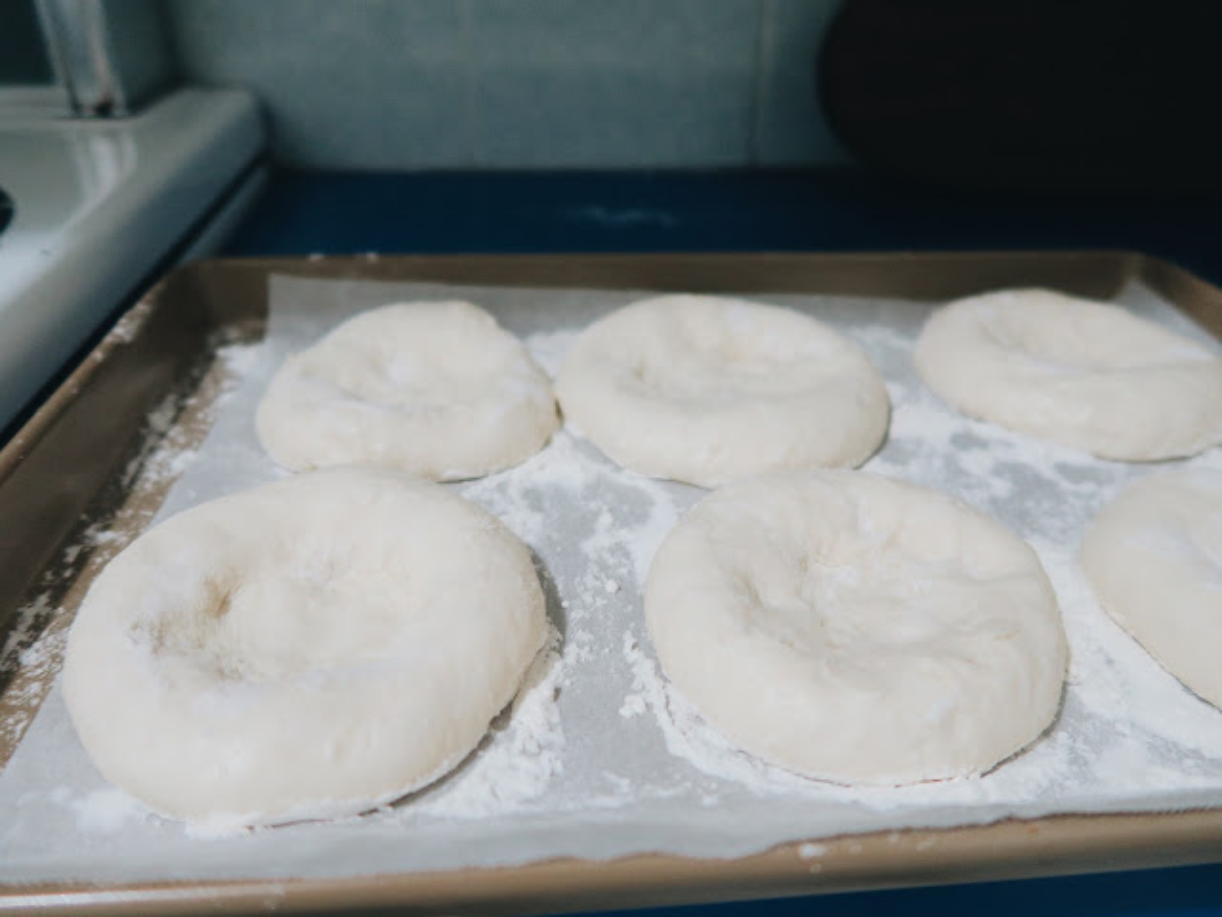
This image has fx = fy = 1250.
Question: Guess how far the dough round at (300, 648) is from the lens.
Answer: approximately 0.29 metres

